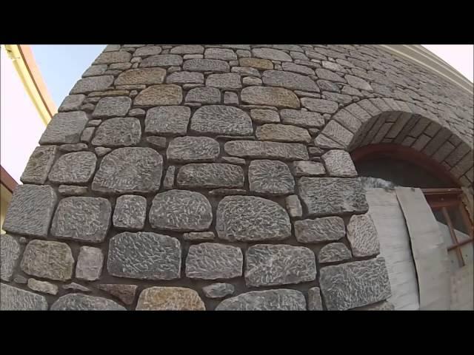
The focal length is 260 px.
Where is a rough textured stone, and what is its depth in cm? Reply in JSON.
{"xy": [265, 301], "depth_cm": 117.6}
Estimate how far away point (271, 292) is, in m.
1.194
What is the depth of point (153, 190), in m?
1.361
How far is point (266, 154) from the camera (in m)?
1.517
